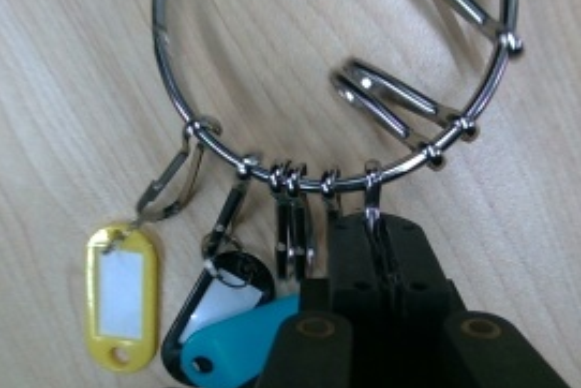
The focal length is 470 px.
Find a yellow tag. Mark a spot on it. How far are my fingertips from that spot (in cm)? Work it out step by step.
Where the fingertips would meet: at (368, 249), depth ≈ 11.2 cm
Yellow tag: at (123, 271), depth ≈ 13.5 cm
Forward = object depth - fingertip depth = 13.5 - 11.2 = 2.3 cm
Right of the fingertips ≈ -6.9 cm
Down from the fingertips ≈ 0.8 cm
Total distance = sqrt(forward^2 + right^2 + down^2) = sqrt(2.3^2 + (-6.9)^2 + 0.8^2) = 7.3 cm
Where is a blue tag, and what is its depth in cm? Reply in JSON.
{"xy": [226, 348], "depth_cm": 13.5}
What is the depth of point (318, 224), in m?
0.12
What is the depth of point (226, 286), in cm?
13.4
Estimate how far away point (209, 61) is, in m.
0.12
